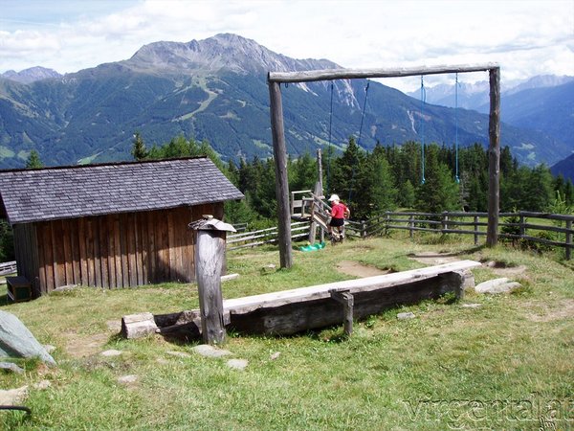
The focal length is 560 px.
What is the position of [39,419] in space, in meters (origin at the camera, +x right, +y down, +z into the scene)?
(-2.43, 2.00, 5.51)

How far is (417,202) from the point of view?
7325cm

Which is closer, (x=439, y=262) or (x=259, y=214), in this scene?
(x=439, y=262)

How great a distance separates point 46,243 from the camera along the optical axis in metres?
16.4

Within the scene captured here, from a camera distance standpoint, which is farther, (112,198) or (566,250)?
(112,198)

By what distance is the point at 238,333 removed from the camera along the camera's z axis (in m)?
9.55

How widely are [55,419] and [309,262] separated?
1131 centimetres

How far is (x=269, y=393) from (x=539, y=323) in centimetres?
498

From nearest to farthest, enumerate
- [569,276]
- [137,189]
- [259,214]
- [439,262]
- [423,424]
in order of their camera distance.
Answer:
[423,424], [569,276], [439,262], [137,189], [259,214]

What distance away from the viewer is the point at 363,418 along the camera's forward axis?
599cm

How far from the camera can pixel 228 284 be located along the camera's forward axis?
46.7 feet

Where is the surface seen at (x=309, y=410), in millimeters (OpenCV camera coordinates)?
(248, 2150, 6199)

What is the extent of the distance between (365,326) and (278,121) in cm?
639

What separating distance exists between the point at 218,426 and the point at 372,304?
5.30 m

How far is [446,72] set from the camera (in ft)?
50.2

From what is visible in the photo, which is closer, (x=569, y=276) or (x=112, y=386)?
(x=112, y=386)

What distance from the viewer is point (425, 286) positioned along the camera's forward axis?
11.0 meters

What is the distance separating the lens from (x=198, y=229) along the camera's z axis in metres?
9.22

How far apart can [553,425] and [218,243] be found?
555 centimetres

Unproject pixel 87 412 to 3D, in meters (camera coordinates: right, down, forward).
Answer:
(-2.04, 2.01, 5.73)

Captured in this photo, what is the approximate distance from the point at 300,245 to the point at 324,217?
94.2 inches

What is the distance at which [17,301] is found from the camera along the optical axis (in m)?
16.8

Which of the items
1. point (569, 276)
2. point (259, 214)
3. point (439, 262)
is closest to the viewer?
point (569, 276)
